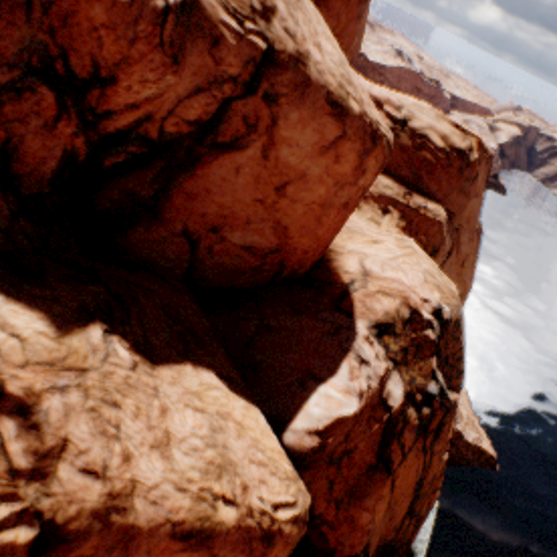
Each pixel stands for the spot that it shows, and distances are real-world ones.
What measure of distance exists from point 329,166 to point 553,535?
108 feet

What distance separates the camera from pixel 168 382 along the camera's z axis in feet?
59.5

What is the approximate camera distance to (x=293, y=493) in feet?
63.8

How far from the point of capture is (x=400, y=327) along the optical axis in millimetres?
27535

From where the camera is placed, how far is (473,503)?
140ft

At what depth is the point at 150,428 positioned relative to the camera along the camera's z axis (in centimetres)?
1680

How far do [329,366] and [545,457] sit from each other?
34766 millimetres

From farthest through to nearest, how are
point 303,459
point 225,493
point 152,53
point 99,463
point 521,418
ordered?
1. point 521,418
2. point 303,459
3. point 152,53
4. point 225,493
5. point 99,463

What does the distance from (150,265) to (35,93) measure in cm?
834

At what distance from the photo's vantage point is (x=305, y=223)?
26.5 metres

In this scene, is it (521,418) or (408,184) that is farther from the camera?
(521,418)

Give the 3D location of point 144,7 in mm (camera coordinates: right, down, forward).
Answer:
(-3527, -7376, 18279)

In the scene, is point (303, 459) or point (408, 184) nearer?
point (303, 459)

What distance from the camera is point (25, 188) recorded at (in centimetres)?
1939

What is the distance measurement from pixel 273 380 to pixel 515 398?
131ft

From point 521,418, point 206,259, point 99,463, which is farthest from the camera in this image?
point 521,418

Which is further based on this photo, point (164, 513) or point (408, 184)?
point (408, 184)

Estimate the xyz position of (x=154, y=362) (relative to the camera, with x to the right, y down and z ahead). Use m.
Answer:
(-3.29, 2.32, 18.20)

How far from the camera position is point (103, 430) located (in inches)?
616

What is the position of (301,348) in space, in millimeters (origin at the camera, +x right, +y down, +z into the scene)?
(1037, 2745, 25301)

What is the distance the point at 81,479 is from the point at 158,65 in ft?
38.1

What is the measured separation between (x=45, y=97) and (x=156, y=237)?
23.2ft

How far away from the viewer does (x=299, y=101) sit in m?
23.7
